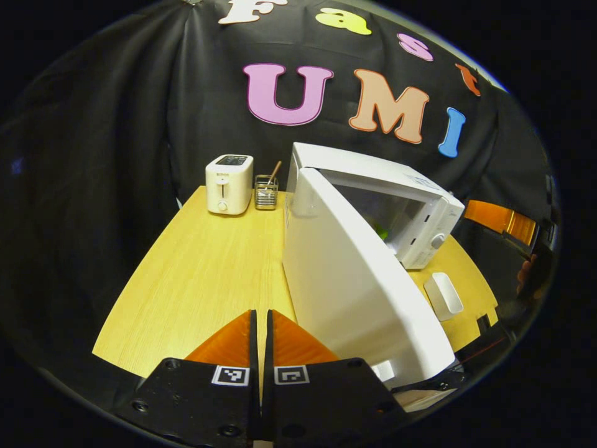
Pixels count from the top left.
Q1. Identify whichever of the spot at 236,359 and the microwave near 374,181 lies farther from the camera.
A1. The microwave near 374,181.

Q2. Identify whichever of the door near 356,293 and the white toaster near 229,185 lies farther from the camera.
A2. The white toaster.

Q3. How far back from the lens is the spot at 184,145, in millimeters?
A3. About 629 mm.

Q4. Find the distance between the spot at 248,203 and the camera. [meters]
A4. About 0.642 m.

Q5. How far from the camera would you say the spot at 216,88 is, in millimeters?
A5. About 536 mm.

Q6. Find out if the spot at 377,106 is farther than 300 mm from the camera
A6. Yep.

